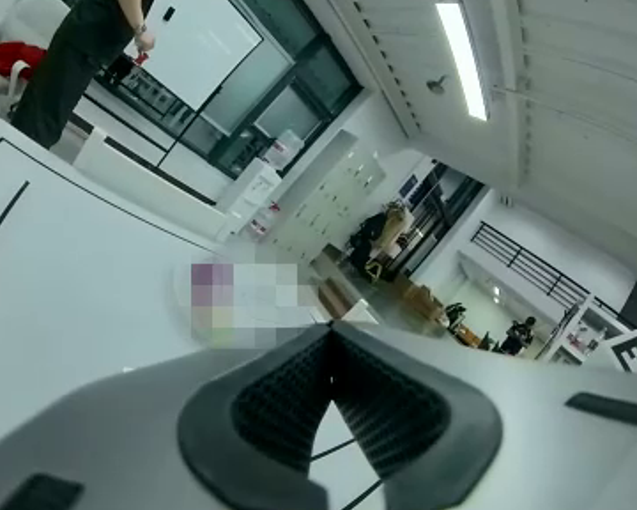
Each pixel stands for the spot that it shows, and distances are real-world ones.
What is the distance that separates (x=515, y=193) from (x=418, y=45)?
220.8 cm

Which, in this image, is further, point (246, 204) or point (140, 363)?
point (246, 204)

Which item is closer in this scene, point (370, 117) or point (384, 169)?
point (370, 117)

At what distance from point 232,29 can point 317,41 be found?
1.48 meters

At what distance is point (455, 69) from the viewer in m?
2.08

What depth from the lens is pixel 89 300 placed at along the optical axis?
240 millimetres

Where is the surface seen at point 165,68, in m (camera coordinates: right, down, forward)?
(-1.221, -1.384, 1.570)

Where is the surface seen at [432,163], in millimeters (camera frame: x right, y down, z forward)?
(2155, -1647, 4526)

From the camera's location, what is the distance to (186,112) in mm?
2416

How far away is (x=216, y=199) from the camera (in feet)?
9.55

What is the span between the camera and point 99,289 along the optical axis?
26.1 cm

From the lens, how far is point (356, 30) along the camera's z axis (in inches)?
92.91

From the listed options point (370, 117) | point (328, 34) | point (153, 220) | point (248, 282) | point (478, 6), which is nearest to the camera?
point (153, 220)

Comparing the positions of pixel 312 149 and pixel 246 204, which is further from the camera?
pixel 312 149

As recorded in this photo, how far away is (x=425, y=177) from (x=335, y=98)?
92.00 inches

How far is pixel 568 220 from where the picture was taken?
2431 mm

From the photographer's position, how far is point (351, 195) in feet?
11.34

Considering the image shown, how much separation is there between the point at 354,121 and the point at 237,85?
1592mm

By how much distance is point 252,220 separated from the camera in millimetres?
3004

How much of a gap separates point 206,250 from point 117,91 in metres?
2.68

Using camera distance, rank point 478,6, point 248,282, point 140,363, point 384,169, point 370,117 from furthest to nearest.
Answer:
point 384,169
point 370,117
point 478,6
point 248,282
point 140,363

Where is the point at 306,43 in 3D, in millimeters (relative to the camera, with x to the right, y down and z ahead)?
(-160, -2576, 2612)

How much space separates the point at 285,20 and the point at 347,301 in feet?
11.82
